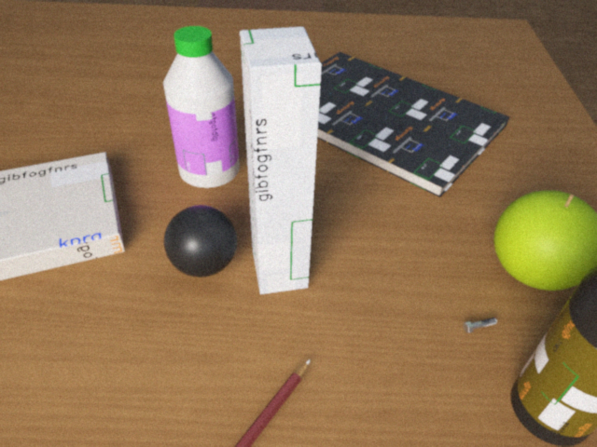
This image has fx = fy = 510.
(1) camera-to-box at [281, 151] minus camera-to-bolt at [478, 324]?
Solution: -2.9 inches
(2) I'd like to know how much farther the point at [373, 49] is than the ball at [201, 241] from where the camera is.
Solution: 12.9 inches
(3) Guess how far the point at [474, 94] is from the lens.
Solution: 24.6 inches
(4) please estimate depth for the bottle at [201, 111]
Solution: 17.0 inches
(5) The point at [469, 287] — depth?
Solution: 16.3 inches
